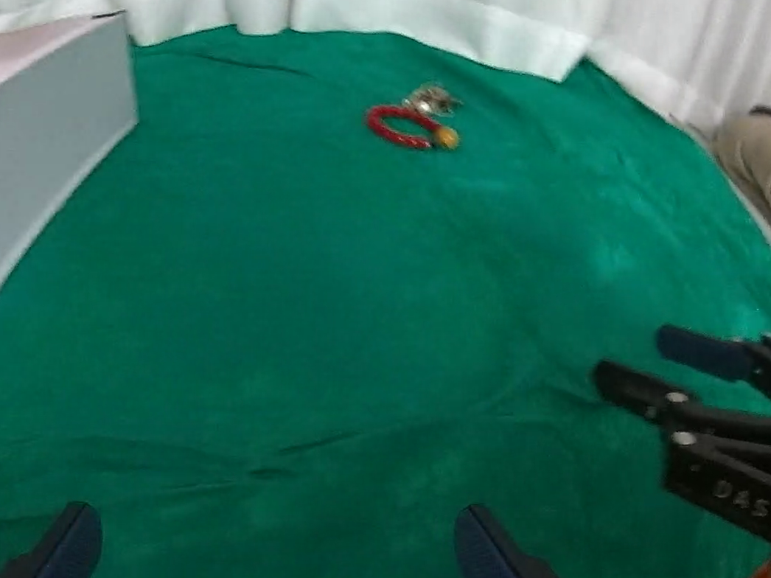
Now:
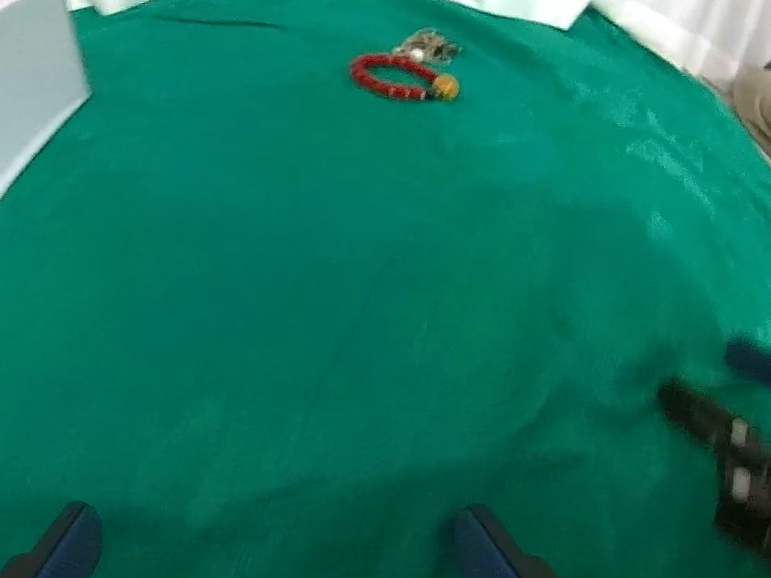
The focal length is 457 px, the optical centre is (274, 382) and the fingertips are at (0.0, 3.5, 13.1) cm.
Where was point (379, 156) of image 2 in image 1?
[390, 195]
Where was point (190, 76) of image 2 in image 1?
[228, 115]
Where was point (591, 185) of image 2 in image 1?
[565, 225]
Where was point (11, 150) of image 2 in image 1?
[68, 169]
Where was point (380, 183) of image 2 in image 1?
[391, 218]
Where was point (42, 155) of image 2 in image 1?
[93, 177]
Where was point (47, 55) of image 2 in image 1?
[107, 84]
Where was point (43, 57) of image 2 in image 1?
[104, 85]
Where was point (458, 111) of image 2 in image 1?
[456, 159]
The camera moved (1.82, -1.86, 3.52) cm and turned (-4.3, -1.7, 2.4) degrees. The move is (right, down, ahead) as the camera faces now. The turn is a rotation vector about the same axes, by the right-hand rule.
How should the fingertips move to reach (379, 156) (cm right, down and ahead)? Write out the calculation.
Match in image 1: (390, 195)
Lens distortion: large, but it has little effect on this depth
With the camera's turn undone = (390, 195) rotated by (4.3, 1.7, -2.4) degrees = (400, 147)
Shift in x = 400 - 379 = 21 px
Pixels from centre = 400 - 274 = 126 px
Depth = (focal length · move right - pixels from centre · move ahead) / shift = (457 · 1.82 - 126 · 3.52) / 21 = (831.74 - 443.52) / 21 = 388.22 / 21 = 18.5 cm
Right of the camera ≈ 4.8 cm
Down from the camera ≈ -10.3 cm
Offset = (right, down, depth) - fingertips = (4.8, -10.3, 18.5) - (0.0, 3.5, 13.1) = (4.8, -13.8, 5.4) cm
Between the fingers? no
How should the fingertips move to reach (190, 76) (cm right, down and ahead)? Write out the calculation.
Match in image 1: (228, 115)
Lens distortion: too large to triangulate
Depth ≈ 23.4 cm
Right of the camera ≈ -5.2 cm
Down from the camera ≈ -19.1 cm
Offset = (right, down, depth) - fingertips = (-5.2, -19.1, 23.4) - (0.0, 3.5, 13.1) = (-5.2, -22.6, 10.3) cm
Between the fingers? no
